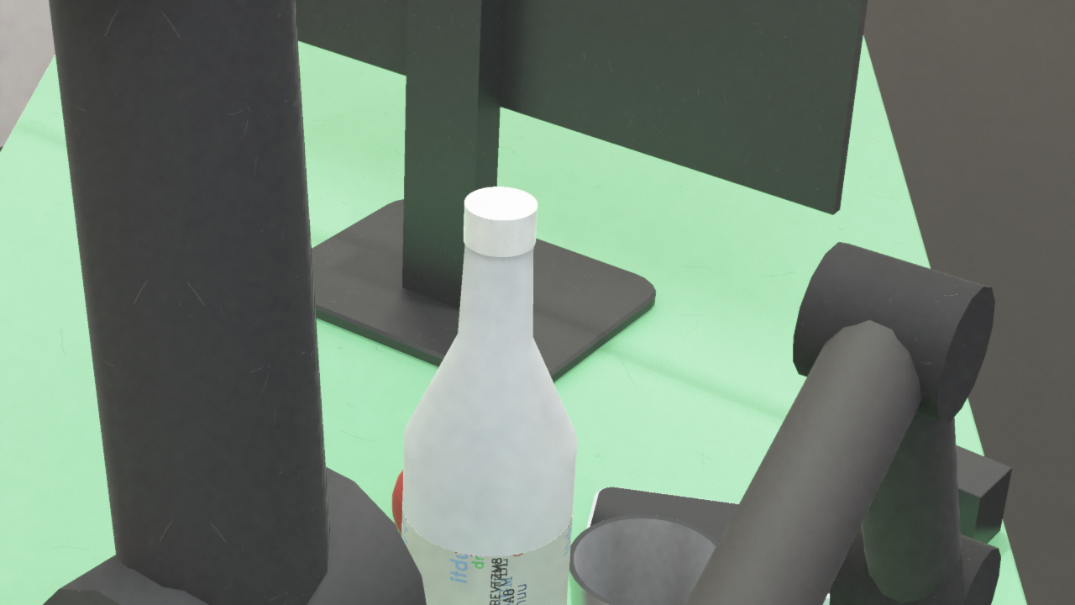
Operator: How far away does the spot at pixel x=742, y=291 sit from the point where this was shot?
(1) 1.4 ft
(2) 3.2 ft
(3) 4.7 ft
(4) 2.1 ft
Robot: 3
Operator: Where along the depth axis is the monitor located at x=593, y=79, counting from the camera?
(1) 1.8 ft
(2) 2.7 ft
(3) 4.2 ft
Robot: 3
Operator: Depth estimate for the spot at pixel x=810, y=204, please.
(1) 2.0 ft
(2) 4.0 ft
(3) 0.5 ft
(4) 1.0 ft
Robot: 2
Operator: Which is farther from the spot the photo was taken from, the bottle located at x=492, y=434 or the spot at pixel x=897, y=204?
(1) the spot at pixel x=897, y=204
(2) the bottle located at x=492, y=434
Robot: 1
